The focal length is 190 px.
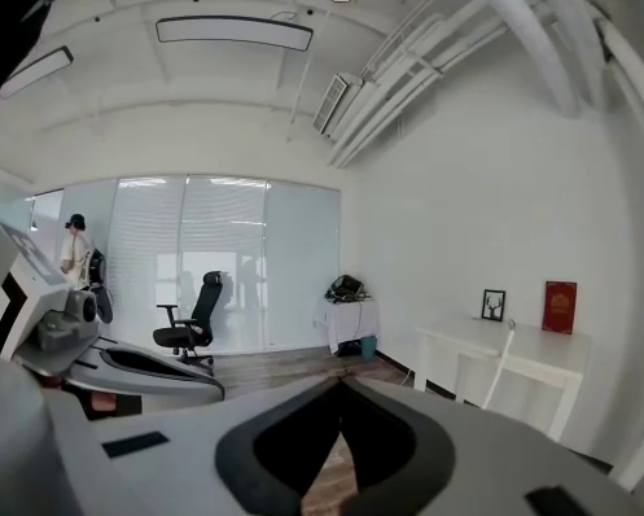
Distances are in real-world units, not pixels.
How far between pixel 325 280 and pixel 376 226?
3.398 ft

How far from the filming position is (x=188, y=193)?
2.361m

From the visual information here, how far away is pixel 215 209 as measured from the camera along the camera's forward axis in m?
2.450

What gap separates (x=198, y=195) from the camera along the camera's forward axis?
2401 mm

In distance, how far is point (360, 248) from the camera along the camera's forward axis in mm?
2810

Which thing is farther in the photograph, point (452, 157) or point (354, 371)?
point (354, 371)

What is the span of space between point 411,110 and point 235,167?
230.0cm

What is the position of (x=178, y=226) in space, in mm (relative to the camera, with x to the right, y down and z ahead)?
(-1854, -444, 2294)

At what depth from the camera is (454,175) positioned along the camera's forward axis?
4.459ft

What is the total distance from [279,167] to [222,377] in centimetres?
271.0

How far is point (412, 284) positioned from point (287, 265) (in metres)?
1.630

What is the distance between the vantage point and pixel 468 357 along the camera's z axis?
1.047 m

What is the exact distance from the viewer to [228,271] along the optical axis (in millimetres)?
2433

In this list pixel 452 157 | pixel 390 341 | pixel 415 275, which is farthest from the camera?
pixel 390 341

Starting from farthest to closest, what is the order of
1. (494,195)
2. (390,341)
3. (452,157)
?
(390,341)
(452,157)
(494,195)

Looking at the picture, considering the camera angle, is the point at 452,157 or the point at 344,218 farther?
the point at 344,218

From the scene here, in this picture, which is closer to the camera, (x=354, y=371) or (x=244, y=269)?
(x=354, y=371)

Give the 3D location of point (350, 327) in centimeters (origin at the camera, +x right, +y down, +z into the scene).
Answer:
(32.5, 80.5, 216.6)

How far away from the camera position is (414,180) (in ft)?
6.001

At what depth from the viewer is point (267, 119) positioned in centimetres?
271.7

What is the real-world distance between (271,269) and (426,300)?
192.0 cm

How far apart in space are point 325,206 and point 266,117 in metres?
1.688

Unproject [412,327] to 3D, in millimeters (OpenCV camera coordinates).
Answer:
(878, 666, 1698)
